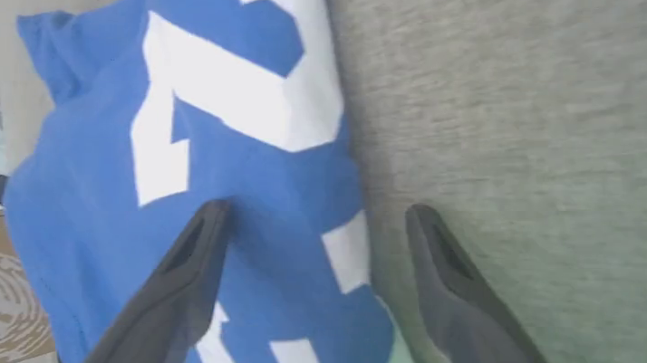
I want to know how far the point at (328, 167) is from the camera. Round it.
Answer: approx. 10 centimetres
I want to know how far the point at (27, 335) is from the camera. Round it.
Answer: approx. 139 centimetres
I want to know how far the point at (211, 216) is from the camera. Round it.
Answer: approx. 10 centimetres
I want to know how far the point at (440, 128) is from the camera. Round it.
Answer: approx. 10 centimetres
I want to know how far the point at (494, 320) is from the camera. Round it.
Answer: approx. 7 centimetres
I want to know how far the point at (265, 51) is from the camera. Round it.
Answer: approx. 10 centimetres
